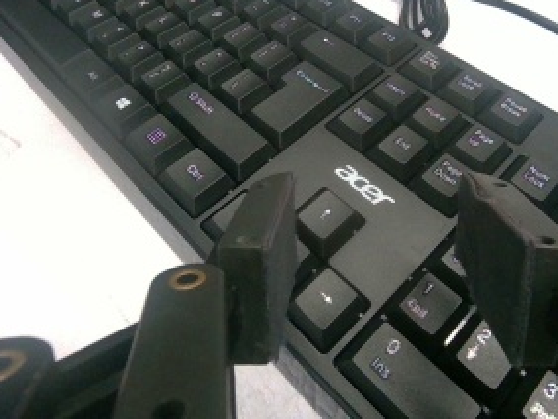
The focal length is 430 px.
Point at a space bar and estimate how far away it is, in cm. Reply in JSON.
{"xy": [52, 40], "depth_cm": 18.9}
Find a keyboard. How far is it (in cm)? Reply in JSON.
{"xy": [228, 75], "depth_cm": 17.3}
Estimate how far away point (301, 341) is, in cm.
11.7
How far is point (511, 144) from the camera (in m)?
0.152
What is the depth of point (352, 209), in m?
0.136
